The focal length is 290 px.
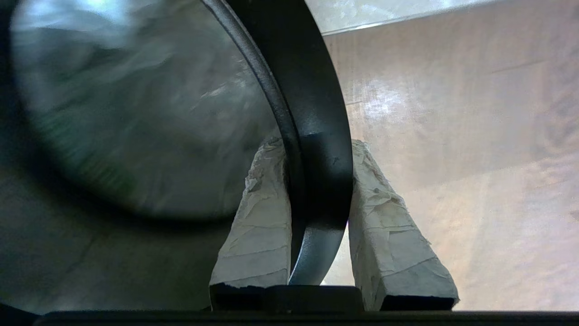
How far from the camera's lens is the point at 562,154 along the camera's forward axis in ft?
2.22

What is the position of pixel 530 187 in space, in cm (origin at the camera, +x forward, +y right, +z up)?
(70.9, 59.0, -5.4)

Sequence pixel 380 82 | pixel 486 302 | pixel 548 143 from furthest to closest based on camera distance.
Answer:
pixel 486 302
pixel 548 143
pixel 380 82

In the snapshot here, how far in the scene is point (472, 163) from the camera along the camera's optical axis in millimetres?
658

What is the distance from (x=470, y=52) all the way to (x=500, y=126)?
0.19 m

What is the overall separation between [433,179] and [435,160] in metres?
0.05

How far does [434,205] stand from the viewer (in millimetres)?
681

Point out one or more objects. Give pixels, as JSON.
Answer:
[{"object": "black rim ring", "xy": [316, 149]}]

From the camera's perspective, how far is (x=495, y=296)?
802 millimetres

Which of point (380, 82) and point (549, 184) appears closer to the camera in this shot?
point (380, 82)

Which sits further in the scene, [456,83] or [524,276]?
[524,276]

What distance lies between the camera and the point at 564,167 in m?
0.69

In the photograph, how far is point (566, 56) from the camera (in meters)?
0.60

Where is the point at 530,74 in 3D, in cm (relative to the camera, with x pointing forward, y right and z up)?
(60.0, 50.0, 18.7)

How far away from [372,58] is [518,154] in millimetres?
445

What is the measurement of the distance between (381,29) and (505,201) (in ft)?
1.74

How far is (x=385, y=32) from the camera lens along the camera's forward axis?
0.51 metres

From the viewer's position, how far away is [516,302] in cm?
84.1
